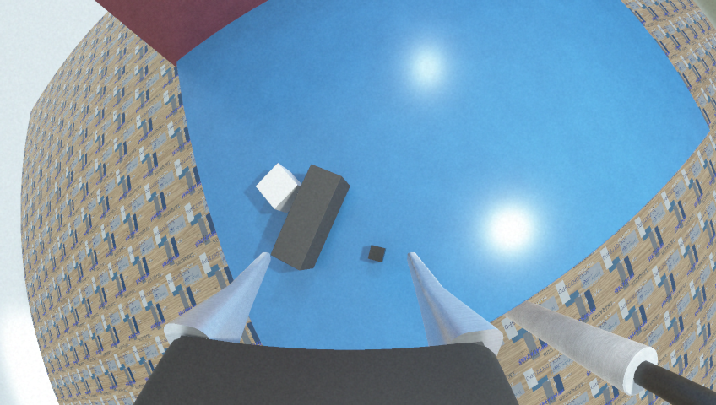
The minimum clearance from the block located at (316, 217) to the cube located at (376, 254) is 6.4 cm.
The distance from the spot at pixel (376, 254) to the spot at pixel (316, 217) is 9.2 cm.
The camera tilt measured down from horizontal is 76°.
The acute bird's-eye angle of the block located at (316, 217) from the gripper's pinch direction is 65°.
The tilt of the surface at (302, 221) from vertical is 90°.
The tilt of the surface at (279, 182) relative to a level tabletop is 0°.
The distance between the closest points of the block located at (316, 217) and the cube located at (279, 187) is 1.0 cm.
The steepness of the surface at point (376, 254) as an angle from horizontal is 0°.
